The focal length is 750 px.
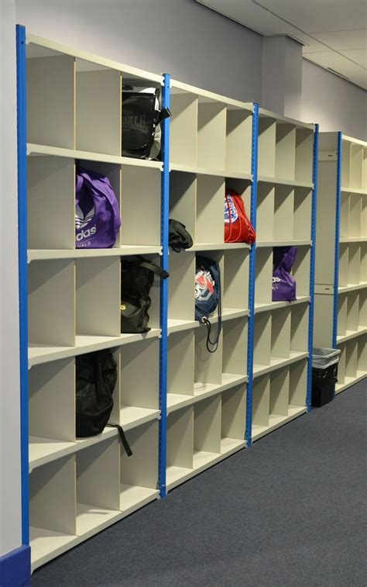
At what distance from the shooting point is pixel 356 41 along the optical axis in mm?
6160

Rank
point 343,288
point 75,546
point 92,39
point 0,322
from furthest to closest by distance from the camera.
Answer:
point 343,288 > point 92,39 > point 75,546 > point 0,322

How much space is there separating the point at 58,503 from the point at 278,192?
116 inches

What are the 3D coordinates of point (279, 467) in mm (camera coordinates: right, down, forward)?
(561, 1022, 4383)

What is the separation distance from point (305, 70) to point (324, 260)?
1976 millimetres

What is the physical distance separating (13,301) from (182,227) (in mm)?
1350

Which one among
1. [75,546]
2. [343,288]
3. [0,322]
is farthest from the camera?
[343,288]

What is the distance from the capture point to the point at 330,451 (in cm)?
473

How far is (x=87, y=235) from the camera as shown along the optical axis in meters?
3.26

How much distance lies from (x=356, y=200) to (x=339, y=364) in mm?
1511

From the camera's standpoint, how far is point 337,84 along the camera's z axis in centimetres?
785

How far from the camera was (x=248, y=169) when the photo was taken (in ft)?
15.2

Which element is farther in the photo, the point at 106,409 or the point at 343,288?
the point at 343,288

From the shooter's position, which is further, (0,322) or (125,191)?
(125,191)

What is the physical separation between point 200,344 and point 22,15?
6.70 ft

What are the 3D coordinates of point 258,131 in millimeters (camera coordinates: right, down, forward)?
(476, -1031, 4758)

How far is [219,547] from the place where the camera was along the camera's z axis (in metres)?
3.29

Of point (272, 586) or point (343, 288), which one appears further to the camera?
point (343, 288)

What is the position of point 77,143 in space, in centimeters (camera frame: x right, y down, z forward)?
(-48, -69, 343)

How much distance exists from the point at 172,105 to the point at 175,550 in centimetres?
226

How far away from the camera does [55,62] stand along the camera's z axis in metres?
3.07

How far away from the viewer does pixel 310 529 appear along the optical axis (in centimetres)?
353

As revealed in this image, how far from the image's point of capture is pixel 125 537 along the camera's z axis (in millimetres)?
3357
